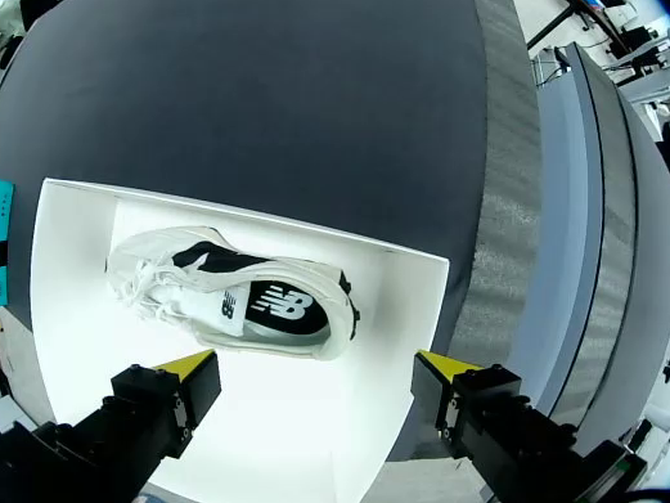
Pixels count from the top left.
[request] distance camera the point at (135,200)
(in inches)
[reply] Depth: 11.2 inches.
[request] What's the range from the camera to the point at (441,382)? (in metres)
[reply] 0.080 metres.
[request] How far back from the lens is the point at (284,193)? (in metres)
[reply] Estimated at 0.302 metres.
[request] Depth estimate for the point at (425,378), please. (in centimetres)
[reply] Close to 9.6 centimetres.
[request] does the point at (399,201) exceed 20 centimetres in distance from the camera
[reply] Yes
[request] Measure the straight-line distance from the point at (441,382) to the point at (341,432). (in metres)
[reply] Best guess: 0.307 metres.
